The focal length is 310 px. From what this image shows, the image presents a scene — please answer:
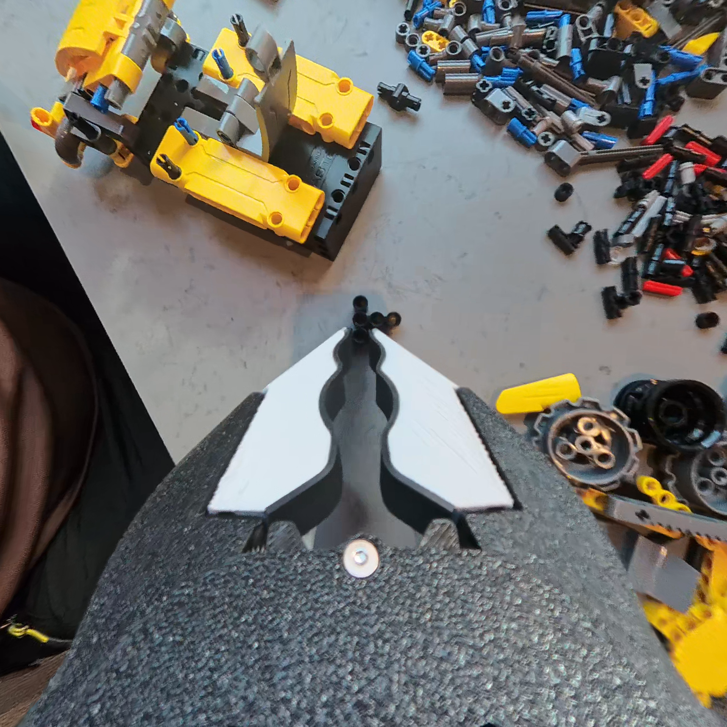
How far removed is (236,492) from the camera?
0.066 meters

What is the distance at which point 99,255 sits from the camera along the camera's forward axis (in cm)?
16.3

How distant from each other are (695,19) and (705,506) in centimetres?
23.4

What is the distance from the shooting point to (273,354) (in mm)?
157

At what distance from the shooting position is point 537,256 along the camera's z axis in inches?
6.03

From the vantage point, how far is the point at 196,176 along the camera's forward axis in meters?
0.129

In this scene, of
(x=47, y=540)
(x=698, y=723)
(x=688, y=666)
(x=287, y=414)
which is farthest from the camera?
(x=47, y=540)

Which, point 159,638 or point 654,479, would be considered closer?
point 159,638

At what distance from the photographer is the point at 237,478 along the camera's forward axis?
69 mm

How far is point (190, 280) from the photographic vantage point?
0.161 m

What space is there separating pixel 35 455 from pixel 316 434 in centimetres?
27.8

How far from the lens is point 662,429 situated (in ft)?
0.442

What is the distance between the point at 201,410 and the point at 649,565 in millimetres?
220

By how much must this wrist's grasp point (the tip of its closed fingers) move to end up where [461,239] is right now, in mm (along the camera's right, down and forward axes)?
(51, -49, 3)

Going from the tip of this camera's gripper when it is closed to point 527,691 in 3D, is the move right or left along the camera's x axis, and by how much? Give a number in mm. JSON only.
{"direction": "right", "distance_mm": 21}

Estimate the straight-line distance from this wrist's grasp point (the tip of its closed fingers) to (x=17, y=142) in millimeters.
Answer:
220

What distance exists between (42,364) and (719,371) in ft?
1.449

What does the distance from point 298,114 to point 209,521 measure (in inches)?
6.00

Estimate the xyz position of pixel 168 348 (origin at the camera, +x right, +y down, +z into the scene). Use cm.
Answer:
(-10.2, -0.8, 15.9)

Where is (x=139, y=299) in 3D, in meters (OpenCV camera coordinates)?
(-0.119, -0.034, 0.161)

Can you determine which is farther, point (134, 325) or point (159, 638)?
point (134, 325)

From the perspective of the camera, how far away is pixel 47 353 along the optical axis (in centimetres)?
25.4

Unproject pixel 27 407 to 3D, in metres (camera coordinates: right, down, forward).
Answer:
(-0.253, 0.033, 0.229)

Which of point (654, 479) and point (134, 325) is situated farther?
point (134, 325)

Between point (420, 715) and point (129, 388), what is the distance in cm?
31.1

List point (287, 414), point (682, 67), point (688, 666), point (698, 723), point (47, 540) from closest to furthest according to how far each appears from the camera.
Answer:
1. point (698, 723)
2. point (287, 414)
3. point (688, 666)
4. point (682, 67)
5. point (47, 540)

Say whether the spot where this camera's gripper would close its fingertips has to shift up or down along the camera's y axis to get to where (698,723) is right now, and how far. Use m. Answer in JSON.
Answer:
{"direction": "down", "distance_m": 0.060}
